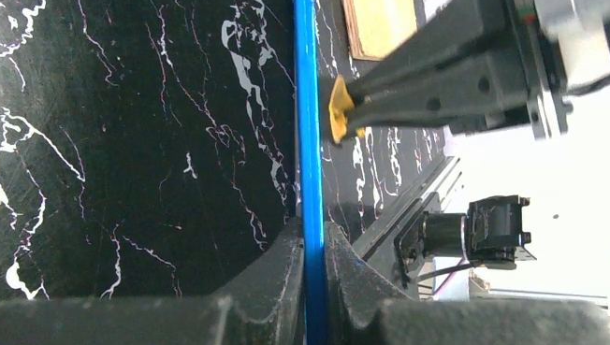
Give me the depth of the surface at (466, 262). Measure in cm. 58.4 cm
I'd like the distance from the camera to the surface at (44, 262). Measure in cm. 17.0 cm
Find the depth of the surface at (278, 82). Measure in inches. 12.6 in
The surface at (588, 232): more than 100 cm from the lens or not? No
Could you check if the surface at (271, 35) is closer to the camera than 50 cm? Yes
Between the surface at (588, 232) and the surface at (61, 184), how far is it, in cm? 83.2 cm
